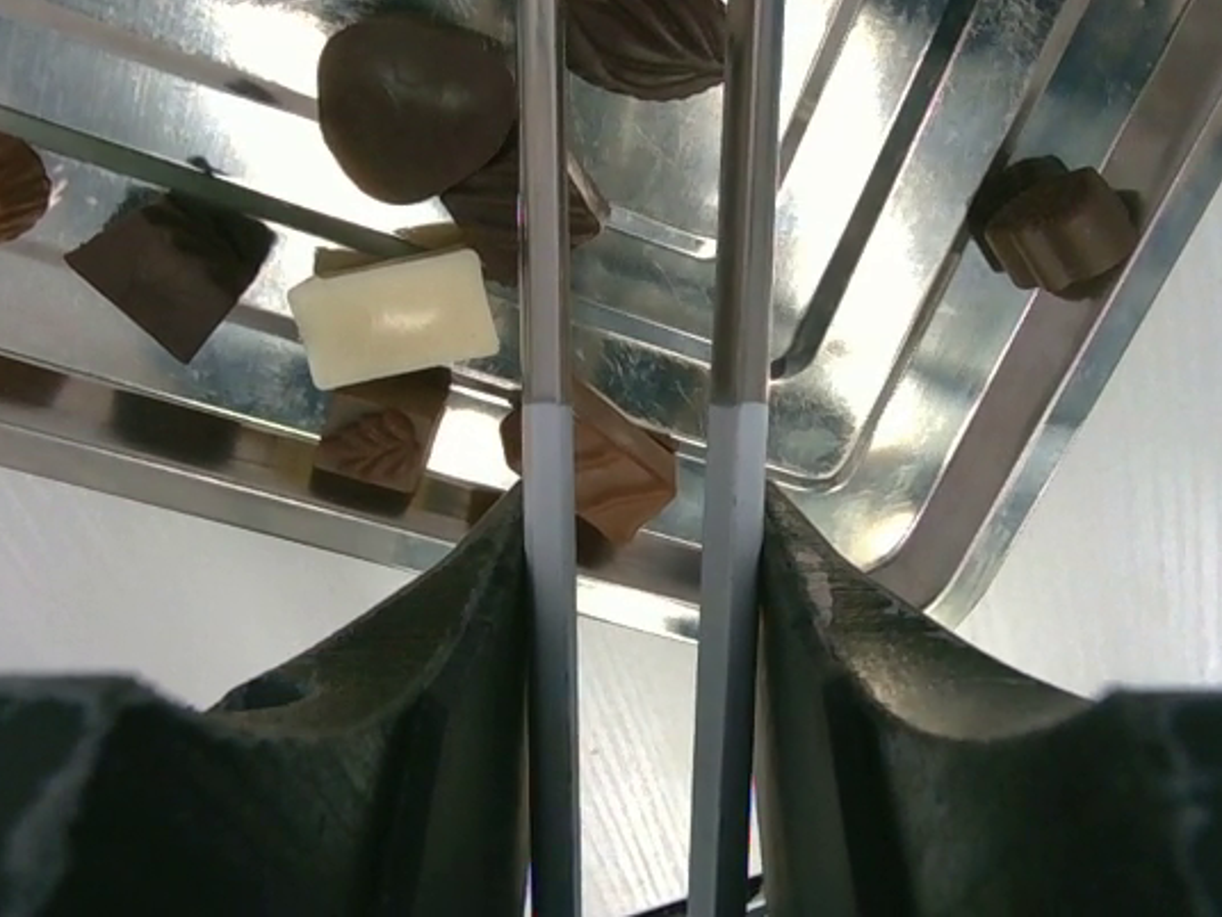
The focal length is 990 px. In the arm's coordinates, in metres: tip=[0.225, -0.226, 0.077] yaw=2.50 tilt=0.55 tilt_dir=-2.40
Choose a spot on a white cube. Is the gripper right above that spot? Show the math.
White cube: pixel (390, 318)
Spot straight below the gripper: (611, 355)
Error right in the picture ≈ -0.042 m
Error up in the picture ≈ 0.016 m
Picture right, in the arm's axes = (cos(yaw), sin(yaw)) = (cos(2.50), sin(2.50)) = (-0.801, 0.598)
Picture up, in the arm's axes = (-sin(yaw), cos(yaw)) = (-0.598, -0.801)
Move = error right * picture right + error up * picture up = -0.042 * (-0.801, 0.598) + 0.016 * (-0.598, -0.801) = (0.024, -0.038) m
Goal = tip + move = (0.225, -0.226) + (0.024, -0.038) = (0.249, -0.264) m
Distance to move = sqrt(0.024^2 + (-0.038)^2) = 0.045 m
Lined up (within 0.02 m)? 0.045 >= 0.02, so no
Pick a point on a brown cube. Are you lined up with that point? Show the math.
Brown cube: pixel (625, 455)
Spot straight below the gripper: (611, 355)
Error right in the picture ≈ 0.003 m
Error up in the picture ≈ -0.017 m
Picture right, in the arm's axes = (cos(yaw), sin(yaw)) = (cos(2.50), sin(2.50)) = (-0.801, 0.598)
Picture up, in the arm's axes = (-sin(yaw), cos(yaw)) = (-0.598, -0.801)
Move = error right * picture right + error up * picture up = 0.003 * (-0.801, 0.598) + (-0.017) * (-0.598, -0.801) = (0.008, 0.015) m
Goal = tip + move = (0.225, -0.226) + (0.008, 0.015) = (0.233, -0.211) m
Distance to move = sqrt(0.008^2 + 0.015^2) = 0.017 m
Lined up (within 0.02 m)? 0.017 < 0.02, so yes
